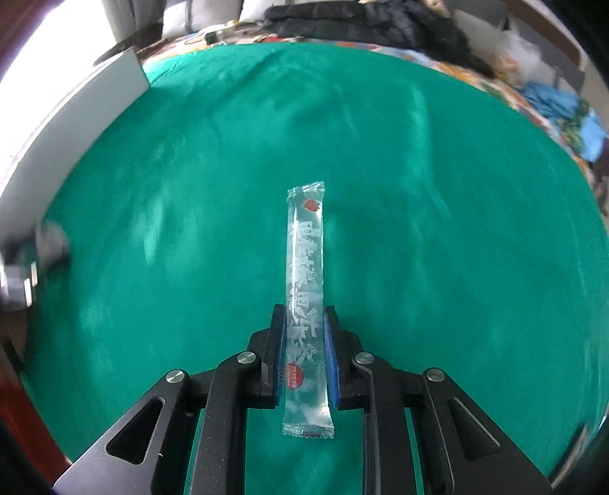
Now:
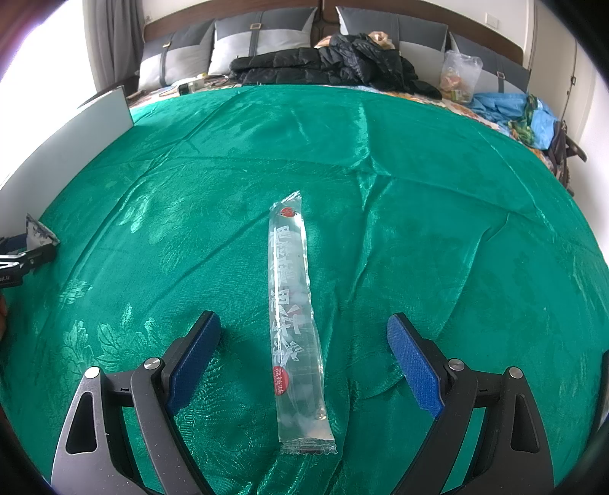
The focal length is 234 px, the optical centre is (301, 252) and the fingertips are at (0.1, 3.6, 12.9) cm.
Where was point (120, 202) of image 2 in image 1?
[130, 205]
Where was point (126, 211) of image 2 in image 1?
[137, 219]
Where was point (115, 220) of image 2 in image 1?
[126, 230]
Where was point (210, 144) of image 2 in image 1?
[236, 127]
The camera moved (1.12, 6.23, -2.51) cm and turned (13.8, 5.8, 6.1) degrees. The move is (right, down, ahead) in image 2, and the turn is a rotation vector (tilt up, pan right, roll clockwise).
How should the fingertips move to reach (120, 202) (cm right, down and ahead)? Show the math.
Same point in image 1: (130, 205)
Lens distortion: too large to triangulate
Estimated depth: about 18.0 cm
Right of the camera: about -18.2 cm
Down from the camera: about -5.0 cm
From the fingertips = (right, down, depth) - fingertips = (-18.2, -5.0, 18.0) - (0.1, 3.6, 12.9) = (-18.3, -8.6, 5.1) cm
Between the fingers? no
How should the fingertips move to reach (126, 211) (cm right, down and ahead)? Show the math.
Same point in image 1: (137, 219)
Lens distortion: too large to triangulate
Estimated depth: about 17.1 cm
Right of the camera: about -16.3 cm
Down from the camera: about -3.8 cm
From the fingertips = (right, down, depth) - fingertips = (-16.3, -3.8, 17.1) - (0.1, 3.6, 12.9) = (-16.4, -7.4, 4.2) cm
Between the fingers? no
